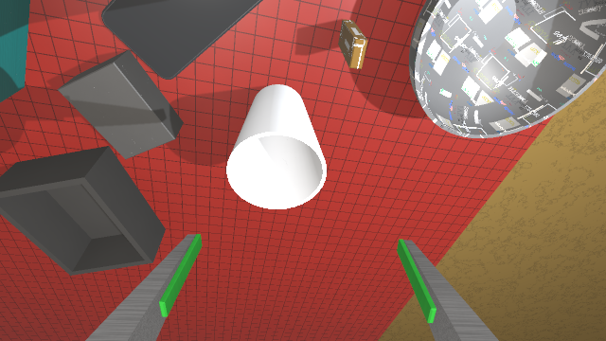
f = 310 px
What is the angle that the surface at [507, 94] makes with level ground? 54°
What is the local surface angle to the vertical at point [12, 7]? 0°
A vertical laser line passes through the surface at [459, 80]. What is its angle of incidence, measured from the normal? 37°
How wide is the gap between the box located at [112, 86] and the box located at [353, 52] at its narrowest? 0.172 m
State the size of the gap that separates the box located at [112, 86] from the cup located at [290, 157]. 0.069 m
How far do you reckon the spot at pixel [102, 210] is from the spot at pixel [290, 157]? 0.263 m
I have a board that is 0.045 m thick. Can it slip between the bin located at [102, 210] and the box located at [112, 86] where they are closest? no
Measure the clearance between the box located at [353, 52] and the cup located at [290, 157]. 0.052 m
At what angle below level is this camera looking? 51°
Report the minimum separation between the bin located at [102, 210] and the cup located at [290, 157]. 0.155 m
